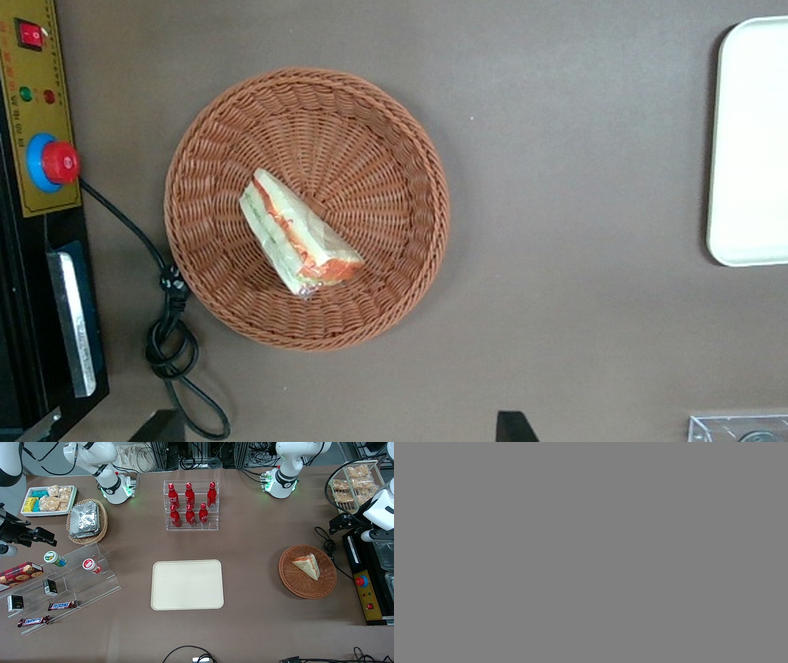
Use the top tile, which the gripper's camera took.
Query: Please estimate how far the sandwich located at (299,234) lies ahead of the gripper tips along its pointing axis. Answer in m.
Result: 0.338m
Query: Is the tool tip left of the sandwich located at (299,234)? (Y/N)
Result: N
